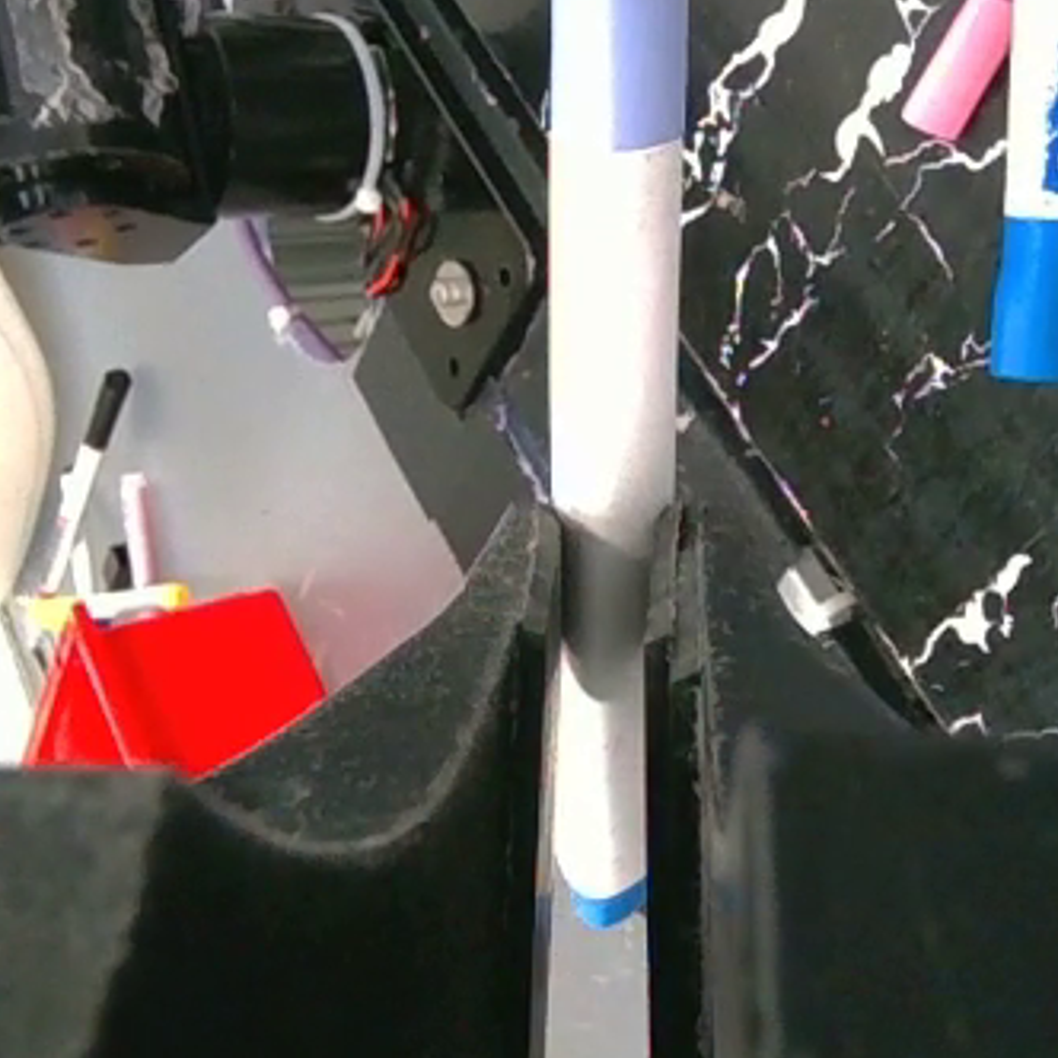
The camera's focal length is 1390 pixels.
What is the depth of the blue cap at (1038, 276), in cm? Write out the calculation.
Physical span ≈ 3.0 cm
Edge pixels: (1033, 382), (1042, 220)
Span in the image = sqrt((1042 - 1033)^2 + (382 - 220)^2) = 162 px
Distance from the camera = focal length * physical span / span in the image = 1390 * 3.0 / 162 = 25.7 cm
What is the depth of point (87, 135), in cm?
33.4
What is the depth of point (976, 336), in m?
0.285
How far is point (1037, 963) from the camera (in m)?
0.030
